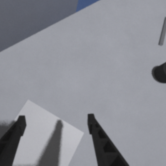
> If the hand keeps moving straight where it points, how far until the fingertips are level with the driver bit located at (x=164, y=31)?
18.6 cm
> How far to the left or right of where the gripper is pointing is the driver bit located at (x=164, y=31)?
right 20.7 cm
